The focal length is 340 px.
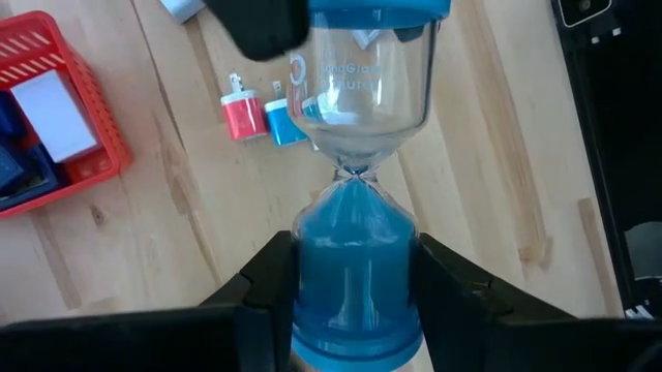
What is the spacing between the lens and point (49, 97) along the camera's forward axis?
24.3 cm

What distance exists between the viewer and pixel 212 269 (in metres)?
0.29

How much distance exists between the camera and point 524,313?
60mm

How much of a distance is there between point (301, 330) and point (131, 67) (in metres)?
0.28

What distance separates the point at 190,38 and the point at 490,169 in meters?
0.29

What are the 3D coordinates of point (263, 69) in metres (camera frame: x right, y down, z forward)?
(-0.059, -0.100, 0.280)

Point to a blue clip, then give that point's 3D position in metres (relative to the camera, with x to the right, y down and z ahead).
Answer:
[279,120], at (-0.041, -0.053, 0.256)

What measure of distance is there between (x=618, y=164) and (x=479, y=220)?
0.516ft

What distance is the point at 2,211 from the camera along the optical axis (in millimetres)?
237

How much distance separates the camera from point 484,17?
304 mm

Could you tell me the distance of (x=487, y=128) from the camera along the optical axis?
1.022 ft

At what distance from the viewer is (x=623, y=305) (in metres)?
0.35

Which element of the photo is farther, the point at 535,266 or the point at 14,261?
the point at 535,266

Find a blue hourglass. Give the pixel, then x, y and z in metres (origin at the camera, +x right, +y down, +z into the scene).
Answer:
[363, 84], at (0.007, -0.025, 0.080)

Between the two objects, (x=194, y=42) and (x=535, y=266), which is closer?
(x=194, y=42)

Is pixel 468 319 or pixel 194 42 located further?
pixel 194 42

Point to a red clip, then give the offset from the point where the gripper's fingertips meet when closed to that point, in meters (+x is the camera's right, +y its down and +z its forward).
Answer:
[243,114], offset (-0.078, -0.076, 0.143)

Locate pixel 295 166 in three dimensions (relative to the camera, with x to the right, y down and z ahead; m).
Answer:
(-0.033, -0.019, 0.290)

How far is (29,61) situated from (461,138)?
34.3 cm

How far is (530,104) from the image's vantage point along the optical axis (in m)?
0.32
